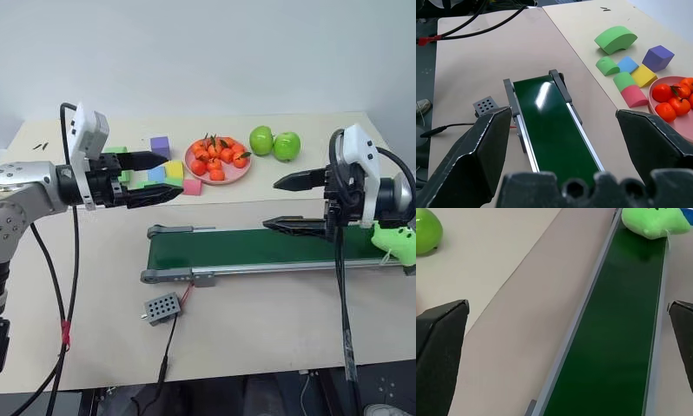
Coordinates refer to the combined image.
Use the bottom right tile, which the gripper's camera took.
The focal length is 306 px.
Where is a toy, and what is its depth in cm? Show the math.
Position in the image: (653, 217)
Edges: (621, 218), (686, 218)
Apparent size = 686 - 621 = 65 px
Physical size ≈ 9.8 cm
Distance from the camera = focal length * physical size / apparent size = 306 * 9.8 / 65 = 46.1 cm
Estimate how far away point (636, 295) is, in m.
0.367
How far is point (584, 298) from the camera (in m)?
0.357
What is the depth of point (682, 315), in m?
0.097
